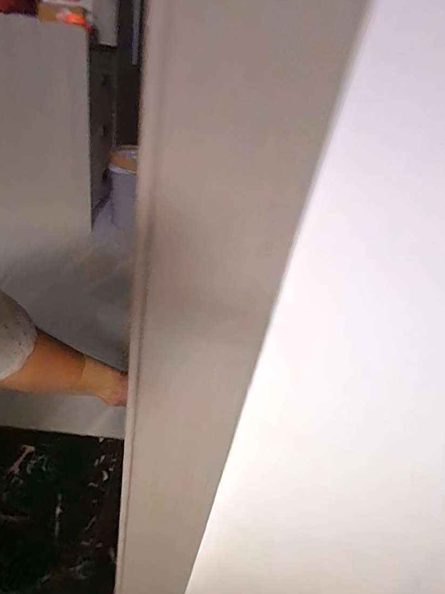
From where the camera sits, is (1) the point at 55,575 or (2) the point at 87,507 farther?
(2) the point at 87,507

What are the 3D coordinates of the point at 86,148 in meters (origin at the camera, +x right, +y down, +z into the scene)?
(-0.527, -0.575, 1.239)

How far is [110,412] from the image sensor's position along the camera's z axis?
69.5 cm

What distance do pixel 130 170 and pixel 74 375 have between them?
3.446 feet

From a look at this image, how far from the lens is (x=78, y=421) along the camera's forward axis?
2.239 feet

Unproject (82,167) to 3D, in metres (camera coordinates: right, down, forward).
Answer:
(-0.553, -0.510, 1.272)

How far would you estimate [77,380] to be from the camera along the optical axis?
0.46 m

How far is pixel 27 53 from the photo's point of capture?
39.75 inches

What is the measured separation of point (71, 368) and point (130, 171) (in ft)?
3.43

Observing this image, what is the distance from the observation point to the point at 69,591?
512 millimetres

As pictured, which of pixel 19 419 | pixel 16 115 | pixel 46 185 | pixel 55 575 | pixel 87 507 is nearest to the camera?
pixel 55 575

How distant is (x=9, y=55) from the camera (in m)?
1.00

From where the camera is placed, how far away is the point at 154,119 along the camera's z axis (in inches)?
4.94

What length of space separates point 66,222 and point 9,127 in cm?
39.7

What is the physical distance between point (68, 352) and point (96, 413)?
0.28m

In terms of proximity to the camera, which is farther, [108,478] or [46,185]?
[46,185]

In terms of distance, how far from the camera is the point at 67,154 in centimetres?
123.0

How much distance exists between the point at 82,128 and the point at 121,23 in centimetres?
44.0

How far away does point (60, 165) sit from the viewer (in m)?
1.25

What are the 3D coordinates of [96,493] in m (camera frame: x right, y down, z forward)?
(-0.220, 0.332, 0.612)

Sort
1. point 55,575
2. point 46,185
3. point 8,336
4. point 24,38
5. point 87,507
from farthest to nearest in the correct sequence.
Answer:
1. point 46,185
2. point 24,38
3. point 87,507
4. point 55,575
5. point 8,336

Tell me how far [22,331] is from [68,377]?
0.317 ft

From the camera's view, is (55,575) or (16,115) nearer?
(55,575)
